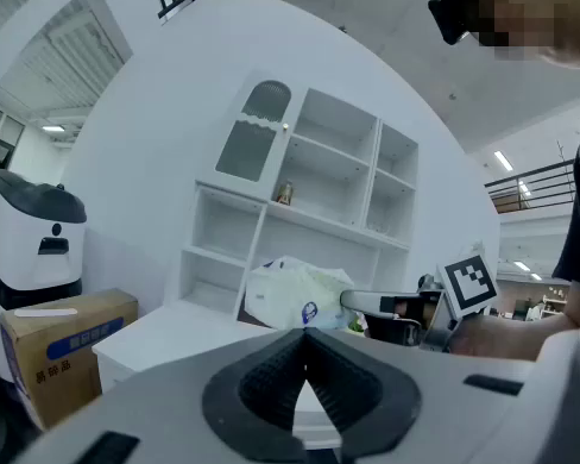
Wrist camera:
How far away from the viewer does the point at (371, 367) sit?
Depth: 5.7 centimeters.
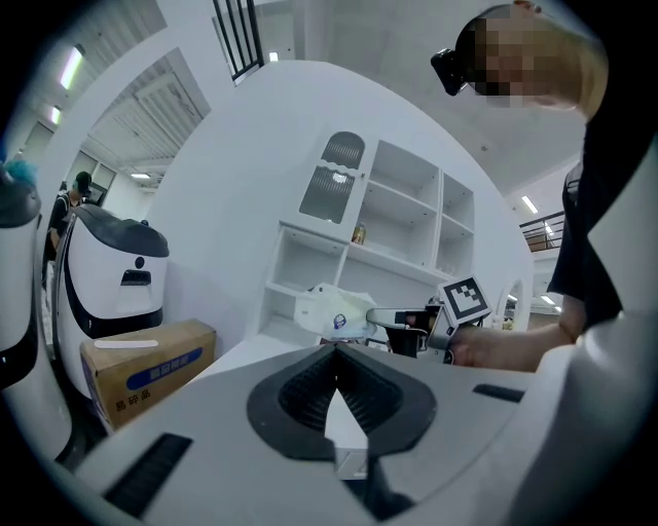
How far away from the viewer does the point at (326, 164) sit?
Depth: 63.2 centimeters.
